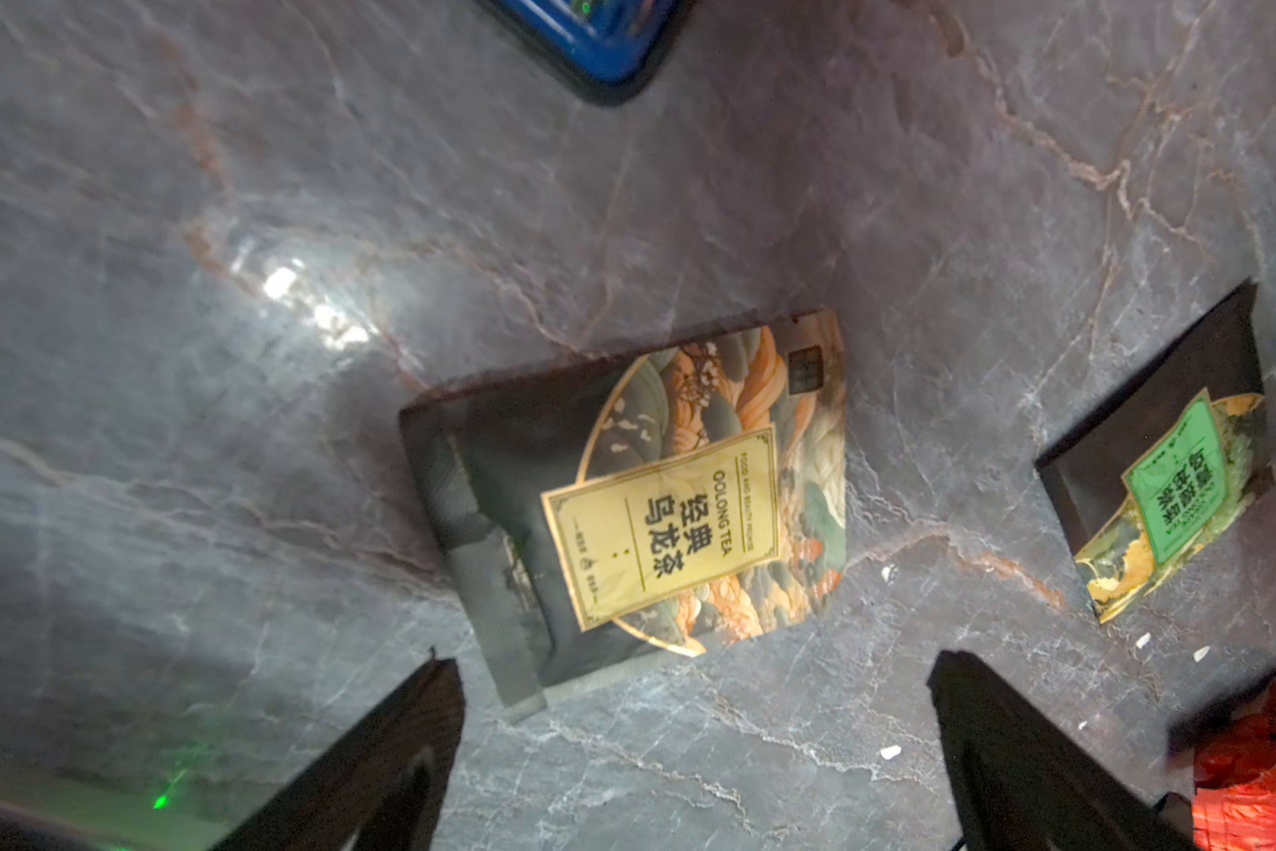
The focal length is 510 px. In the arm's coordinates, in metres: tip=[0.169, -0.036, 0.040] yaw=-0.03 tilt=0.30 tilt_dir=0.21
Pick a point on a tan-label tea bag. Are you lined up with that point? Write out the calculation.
Tan-label tea bag: pixel (647, 498)
Spot straight below the gripper: (664, 573)
Error right in the image: about -0.004 m
Error up in the image: about 0.021 m
Image right, in the arm's axes = (cos(yaw), sin(yaw)) = (cos(-0.03), sin(-0.03)) = (1.000, -0.030)
Image up, in the arm's axes = (-sin(yaw), cos(yaw)) = (0.030, 1.000)
Move = error right * image right + error up * image up = -0.004 * (1.000, -0.030) + 0.021 * (0.030, 1.000) = (-0.003, 0.021) m
Goal = tip + move = (0.169, -0.036) + (-0.003, 0.021) = (0.166, -0.015) m
Length of the move = sqrt((-0.003)^2 + 0.021^2) = 0.021 m
Lined up (within 0.02 m)? 0.021 >= 0.02, so no
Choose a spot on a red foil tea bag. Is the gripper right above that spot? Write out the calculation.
Red foil tea bag: pixel (1271, 768)
Spot straight below the gripper: (664, 573)
Error right in the image: about 0.260 m
Error up in the image: about -0.144 m
Image right, in the arm's axes = (cos(yaw), sin(yaw)) = (cos(-0.03), sin(-0.03)) = (1.000, -0.030)
Image up, in the arm's axes = (-sin(yaw), cos(yaw)) = (0.030, 1.000)
Move = error right * image right + error up * image up = 0.260 * (1.000, -0.030) + (-0.144) * (0.030, 1.000) = (0.256, -0.152) m
Goal = tip + move = (0.169, -0.036) + (0.256, -0.152) = (0.425, -0.188) m
Length of the move = sqrt(0.256^2 + (-0.152)^2) = 0.298 m
Lined up (within 0.02 m)? 0.298 >= 0.02, so no
